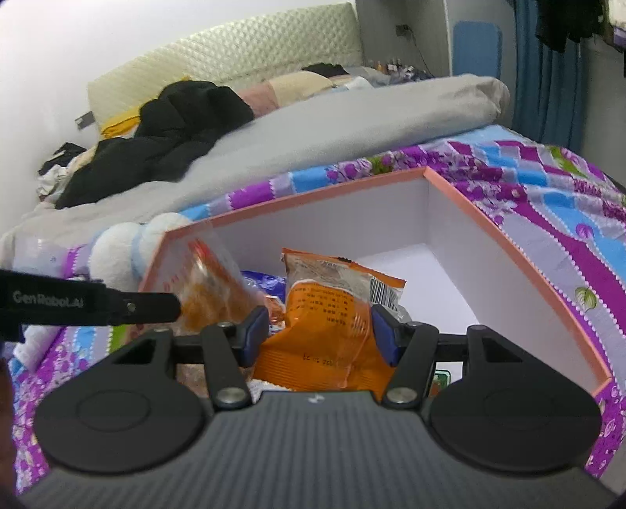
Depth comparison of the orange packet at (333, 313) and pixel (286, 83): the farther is pixel (286, 83).
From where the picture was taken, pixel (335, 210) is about 345 millimetres away.
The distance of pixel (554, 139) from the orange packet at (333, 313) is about 2376 millimetres.
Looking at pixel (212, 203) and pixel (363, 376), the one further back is pixel (212, 203).
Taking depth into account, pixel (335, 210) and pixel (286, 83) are 899 millimetres apart.
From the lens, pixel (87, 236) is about 503 millimetres away.
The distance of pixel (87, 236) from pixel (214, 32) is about 1520 millimetres.
